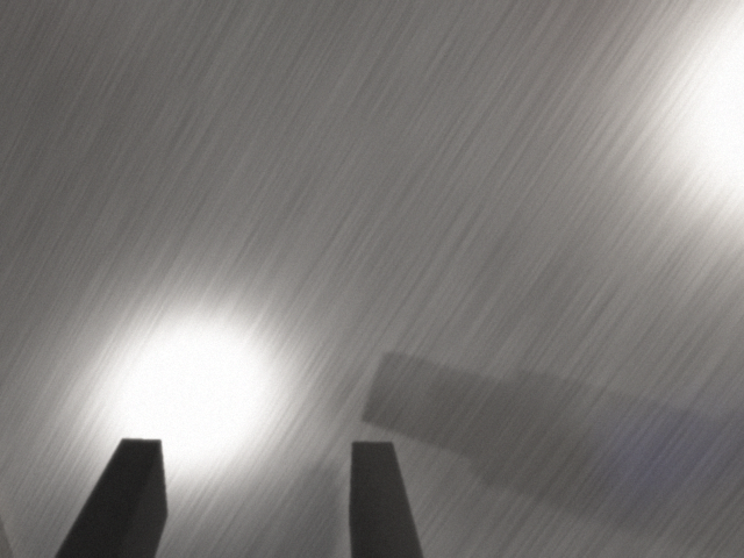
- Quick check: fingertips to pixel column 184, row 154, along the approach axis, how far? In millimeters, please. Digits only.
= 89
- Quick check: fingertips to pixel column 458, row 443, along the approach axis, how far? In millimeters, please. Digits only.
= 36
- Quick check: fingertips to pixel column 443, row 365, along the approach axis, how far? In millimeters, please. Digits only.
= 44
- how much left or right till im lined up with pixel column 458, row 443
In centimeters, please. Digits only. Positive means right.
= +4.8
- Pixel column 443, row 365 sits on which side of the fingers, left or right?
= right
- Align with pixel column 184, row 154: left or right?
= left
